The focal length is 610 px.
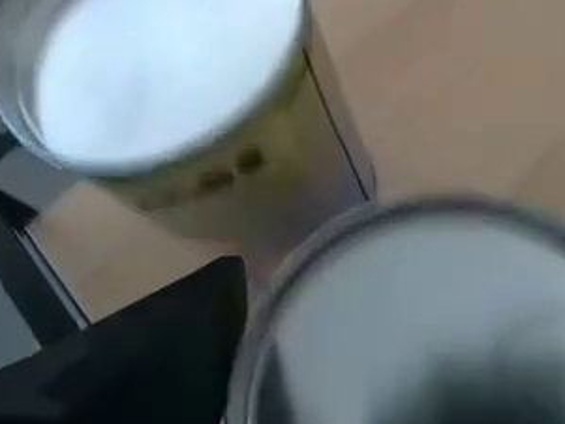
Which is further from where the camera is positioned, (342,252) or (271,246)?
(271,246)

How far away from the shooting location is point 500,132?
199 millimetres

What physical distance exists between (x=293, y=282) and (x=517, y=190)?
12.7 centimetres

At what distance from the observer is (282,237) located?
0.161 metres

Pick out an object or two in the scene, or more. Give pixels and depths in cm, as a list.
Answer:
- silver-topped can [449, 372]: 7.9 cm

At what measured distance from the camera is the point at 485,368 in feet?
0.253

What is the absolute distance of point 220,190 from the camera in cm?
13.1

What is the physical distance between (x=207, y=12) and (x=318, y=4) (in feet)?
0.406

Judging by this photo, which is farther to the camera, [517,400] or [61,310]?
[61,310]

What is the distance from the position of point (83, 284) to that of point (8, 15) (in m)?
0.108

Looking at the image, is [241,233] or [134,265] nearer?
[241,233]

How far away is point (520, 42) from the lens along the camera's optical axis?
0.684 ft

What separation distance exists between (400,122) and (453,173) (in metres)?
0.027

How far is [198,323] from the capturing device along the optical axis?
88 mm

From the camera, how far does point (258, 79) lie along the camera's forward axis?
0.115 m

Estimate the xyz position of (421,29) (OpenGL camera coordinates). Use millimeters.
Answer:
(52, 69, -223)

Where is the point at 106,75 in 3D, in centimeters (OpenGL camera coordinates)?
(-3.4, 2.7, -12.8)

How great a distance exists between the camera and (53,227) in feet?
0.776
